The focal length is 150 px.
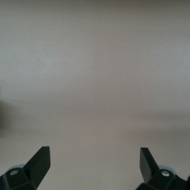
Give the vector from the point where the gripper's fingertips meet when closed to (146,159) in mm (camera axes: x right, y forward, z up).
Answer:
(40, -44, 8)

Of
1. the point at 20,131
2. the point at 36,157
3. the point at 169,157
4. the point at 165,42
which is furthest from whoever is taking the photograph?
the point at 20,131

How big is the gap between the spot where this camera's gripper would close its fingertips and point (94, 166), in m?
0.46

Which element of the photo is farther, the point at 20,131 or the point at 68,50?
the point at 20,131

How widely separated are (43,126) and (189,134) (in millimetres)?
540

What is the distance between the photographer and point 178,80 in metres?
0.52

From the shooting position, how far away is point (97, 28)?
1.727 feet

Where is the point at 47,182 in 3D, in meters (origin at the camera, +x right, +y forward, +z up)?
(-0.185, 0.602, -0.339)

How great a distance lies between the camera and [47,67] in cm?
55.6

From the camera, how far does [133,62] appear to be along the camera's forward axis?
525 mm

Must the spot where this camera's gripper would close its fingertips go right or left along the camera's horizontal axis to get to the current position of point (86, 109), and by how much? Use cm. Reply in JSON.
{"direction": "left", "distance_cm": 3.2}

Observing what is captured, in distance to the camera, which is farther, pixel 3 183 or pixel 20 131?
pixel 20 131

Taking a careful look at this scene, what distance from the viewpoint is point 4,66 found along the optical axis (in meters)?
0.57

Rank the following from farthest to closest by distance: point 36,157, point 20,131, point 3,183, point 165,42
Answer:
1. point 20,131
2. point 165,42
3. point 36,157
4. point 3,183

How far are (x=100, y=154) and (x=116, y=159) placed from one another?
65mm

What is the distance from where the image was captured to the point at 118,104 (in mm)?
544

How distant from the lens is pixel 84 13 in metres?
0.53

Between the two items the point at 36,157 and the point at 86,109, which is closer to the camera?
the point at 36,157

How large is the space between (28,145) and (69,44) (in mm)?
404

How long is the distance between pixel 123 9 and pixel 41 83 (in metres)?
0.38

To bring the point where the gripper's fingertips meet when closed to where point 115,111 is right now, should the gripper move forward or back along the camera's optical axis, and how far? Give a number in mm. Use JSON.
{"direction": "forward", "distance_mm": 384}

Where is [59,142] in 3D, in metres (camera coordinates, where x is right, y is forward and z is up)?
(-0.130, 0.580, -0.179)

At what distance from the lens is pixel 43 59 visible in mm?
555

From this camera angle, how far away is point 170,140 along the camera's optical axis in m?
0.54

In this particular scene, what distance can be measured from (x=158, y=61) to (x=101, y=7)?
0.880 ft

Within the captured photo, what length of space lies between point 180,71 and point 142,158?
47.8 centimetres

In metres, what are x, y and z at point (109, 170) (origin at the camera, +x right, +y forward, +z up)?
(0.056, 0.572, -0.286)
